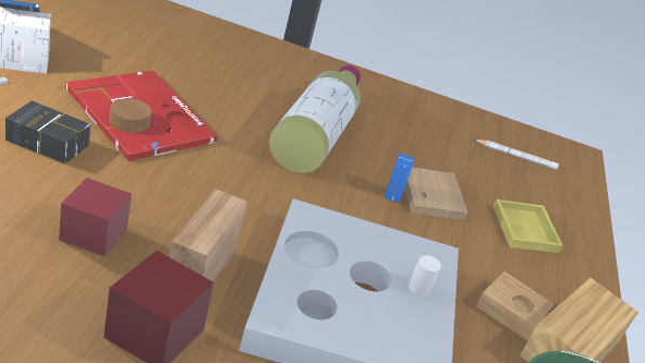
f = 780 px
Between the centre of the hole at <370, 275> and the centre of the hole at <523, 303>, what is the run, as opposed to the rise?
16.1 cm
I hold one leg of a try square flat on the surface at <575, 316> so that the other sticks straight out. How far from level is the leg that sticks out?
90 deg
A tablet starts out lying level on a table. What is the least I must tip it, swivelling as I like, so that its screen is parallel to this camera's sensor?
55 deg
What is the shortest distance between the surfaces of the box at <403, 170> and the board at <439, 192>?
0.6 cm
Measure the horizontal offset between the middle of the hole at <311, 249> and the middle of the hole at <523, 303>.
21.9 cm
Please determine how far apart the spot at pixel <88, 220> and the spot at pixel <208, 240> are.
11.1 cm
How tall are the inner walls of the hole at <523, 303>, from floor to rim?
0.6 cm
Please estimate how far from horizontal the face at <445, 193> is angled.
0 deg
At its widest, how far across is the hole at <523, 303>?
2.4 cm
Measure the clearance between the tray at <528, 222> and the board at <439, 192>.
4.6 cm
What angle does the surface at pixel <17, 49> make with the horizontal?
90 deg
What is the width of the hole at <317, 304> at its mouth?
3.6 cm
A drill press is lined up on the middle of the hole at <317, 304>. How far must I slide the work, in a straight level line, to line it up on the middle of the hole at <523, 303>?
21.9 cm
